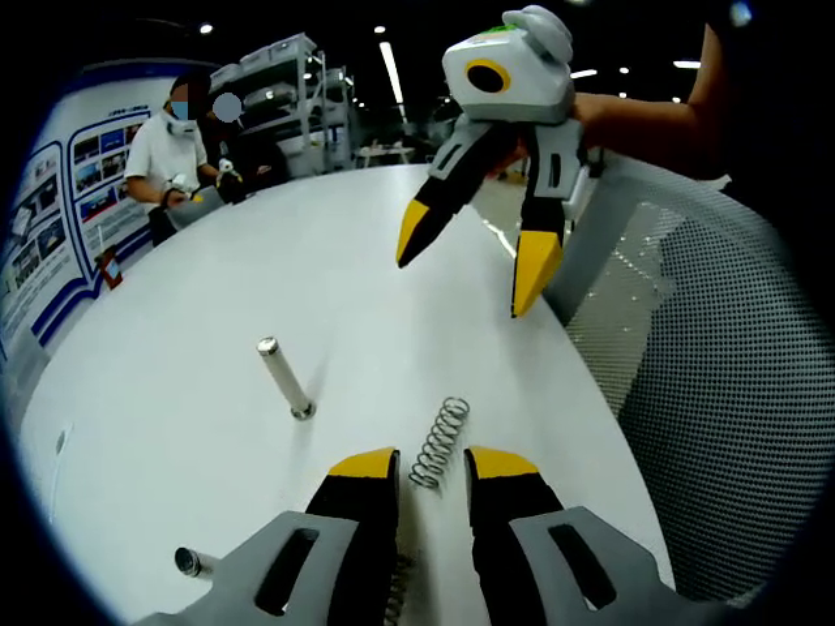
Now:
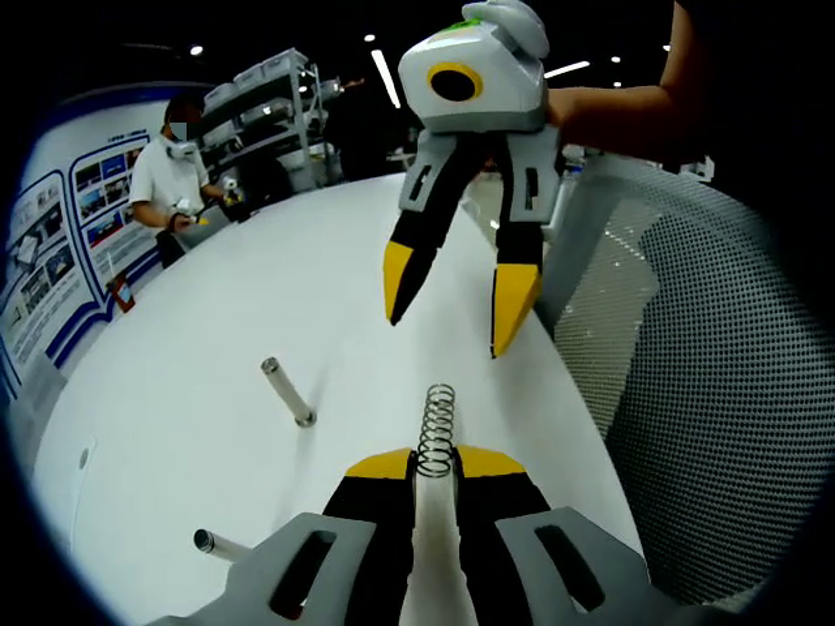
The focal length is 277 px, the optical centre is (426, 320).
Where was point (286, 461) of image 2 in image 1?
[281, 456]
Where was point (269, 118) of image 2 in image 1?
[271, 102]
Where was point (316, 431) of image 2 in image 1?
[314, 423]
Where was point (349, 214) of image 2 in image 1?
[349, 200]
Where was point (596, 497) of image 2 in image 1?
[614, 498]
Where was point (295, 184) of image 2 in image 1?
[292, 170]
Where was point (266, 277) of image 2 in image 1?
[262, 257]
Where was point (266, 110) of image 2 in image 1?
[269, 94]
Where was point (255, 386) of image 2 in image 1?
[248, 373]
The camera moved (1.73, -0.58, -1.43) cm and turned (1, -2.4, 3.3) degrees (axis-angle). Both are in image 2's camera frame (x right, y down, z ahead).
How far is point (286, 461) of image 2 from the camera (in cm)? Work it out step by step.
In image 1: (281, 456)
Lens distortion: too large to triangulate
Estimated depth ≈ 15.1 cm
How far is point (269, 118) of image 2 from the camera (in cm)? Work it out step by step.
In image 1: (271, 102)
Lens distortion: too large to triangulate
Estimated depth ≈ 212.8 cm
